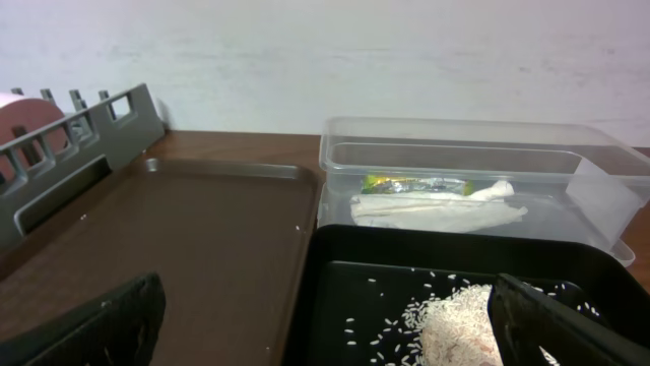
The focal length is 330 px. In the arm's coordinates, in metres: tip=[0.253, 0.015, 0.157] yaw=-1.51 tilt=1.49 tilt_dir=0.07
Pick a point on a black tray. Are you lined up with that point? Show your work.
Black tray: at (406, 264)
Going straight down, the gripper lands: below the image
Error right in the image ≈ 0.077 m
Error up in the image ≈ 0.182 m
Image right, in the arm's axes = (cos(yaw), sin(yaw)) = (cos(-1.51), sin(-1.51)) = (0.061, -0.998)
Image up, in the arm's axes = (-sin(yaw), cos(yaw)) = (0.998, 0.061)
Move = error right * image right + error up * image up = 0.077 * (0.061, -0.998) + 0.182 * (0.998, 0.061) = (0.186, -0.066) m
New position = tip + move = (0.253, 0.015) + (0.186, -0.066) = (0.439, -0.051) m
Distance to move = sqrt(0.186^2 + (-0.066)^2) = 0.197 m
Lined up (within 0.02 m)? 0.197 >= 0.02, so no
